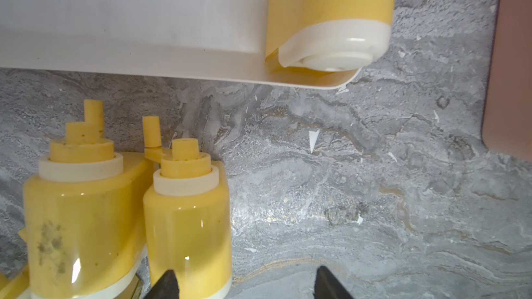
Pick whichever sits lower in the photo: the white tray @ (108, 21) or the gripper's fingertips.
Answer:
In the photo, the gripper's fingertips appear lower than the white tray @ (108, 21).
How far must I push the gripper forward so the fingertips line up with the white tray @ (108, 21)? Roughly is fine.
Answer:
The white tray @ (108, 21) is 0.11 m ahead.
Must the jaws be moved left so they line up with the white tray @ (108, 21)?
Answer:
yes
